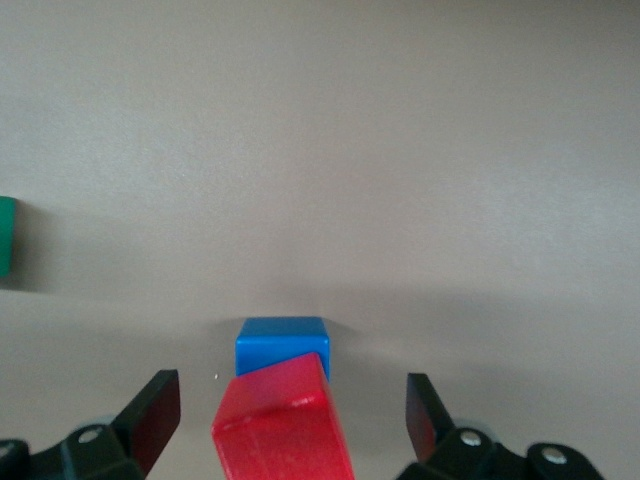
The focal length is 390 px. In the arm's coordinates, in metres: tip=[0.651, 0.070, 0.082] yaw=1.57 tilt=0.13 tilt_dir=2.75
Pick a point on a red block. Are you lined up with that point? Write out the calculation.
Red block: at (285, 425)
Where the gripper would land: (297, 381)
Error right in the image ≈ -0.005 m
Error up in the image ≈ -0.014 m
Image right, in the arm's axes = (cos(yaw), sin(yaw)) = (cos(1.57), sin(1.57)) = (0.001, 1.000)
Image up, in the arm's axes = (-sin(yaw), cos(yaw)) = (-1.000, 0.001)
Move = error right · image right + error up · image up = -0.005 · (0.001, 1.000) + (-0.014) · (-1.000, 0.001) = (0.014, -0.005) m
New position = tip + move = (0.651, 0.070) + (0.014, -0.005) = (0.665, 0.065) m
Length of the move = √(0.014² + (-0.005)²) = 0.015 m
Lined up (within 0.02 m)? 0.015 < 0.02, so yes
